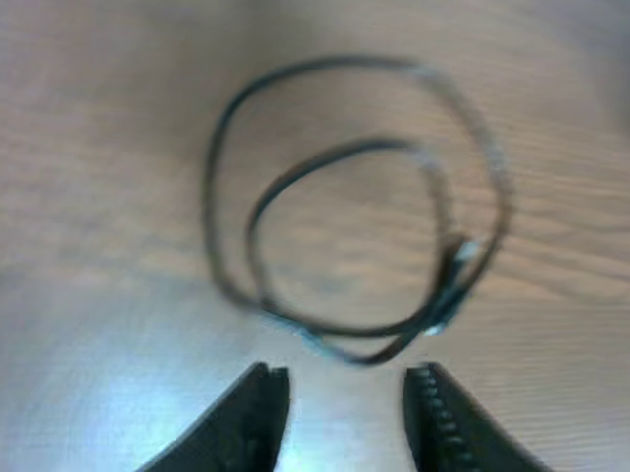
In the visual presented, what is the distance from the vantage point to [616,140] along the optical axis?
0.314m

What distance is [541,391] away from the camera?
0.285 m

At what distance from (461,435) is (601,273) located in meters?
0.309

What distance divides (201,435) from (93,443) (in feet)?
0.644

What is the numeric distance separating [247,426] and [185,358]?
0.173 meters

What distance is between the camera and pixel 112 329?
0.738ft

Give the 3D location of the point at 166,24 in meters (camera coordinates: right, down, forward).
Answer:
(-0.081, -0.117, 0.240)

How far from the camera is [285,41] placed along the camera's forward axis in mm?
255

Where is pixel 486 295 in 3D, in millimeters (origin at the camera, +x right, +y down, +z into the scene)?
(115, 40, 279)

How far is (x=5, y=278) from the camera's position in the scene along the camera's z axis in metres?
0.216

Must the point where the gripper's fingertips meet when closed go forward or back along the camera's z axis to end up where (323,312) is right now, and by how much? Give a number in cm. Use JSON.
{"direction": "forward", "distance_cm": 15.7}

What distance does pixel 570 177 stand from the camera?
301mm

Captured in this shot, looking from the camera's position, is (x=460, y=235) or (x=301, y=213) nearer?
(x=301, y=213)

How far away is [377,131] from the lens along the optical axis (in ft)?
0.874

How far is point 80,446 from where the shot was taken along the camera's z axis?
21.9cm

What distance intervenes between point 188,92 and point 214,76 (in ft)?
0.057

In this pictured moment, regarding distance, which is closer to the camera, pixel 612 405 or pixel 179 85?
pixel 179 85

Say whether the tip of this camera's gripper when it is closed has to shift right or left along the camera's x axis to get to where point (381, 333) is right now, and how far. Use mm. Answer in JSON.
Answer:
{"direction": "right", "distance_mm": 34}

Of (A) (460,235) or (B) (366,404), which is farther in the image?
(A) (460,235)

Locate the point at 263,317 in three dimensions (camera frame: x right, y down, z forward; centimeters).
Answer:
(-2.9, 4.6, 24.3)

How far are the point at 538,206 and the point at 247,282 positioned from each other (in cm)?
20.9

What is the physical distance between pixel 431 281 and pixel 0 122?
0.249 metres

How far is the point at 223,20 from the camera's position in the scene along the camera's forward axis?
0.247m

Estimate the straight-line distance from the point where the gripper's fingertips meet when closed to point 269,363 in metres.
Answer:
0.157

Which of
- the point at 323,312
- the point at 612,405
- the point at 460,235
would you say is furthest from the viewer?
the point at 612,405

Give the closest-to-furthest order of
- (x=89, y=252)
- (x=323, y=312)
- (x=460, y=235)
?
1. (x=89, y=252)
2. (x=323, y=312)
3. (x=460, y=235)

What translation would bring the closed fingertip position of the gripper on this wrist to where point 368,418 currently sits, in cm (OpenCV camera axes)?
(2.6, 7.7, 16.0)
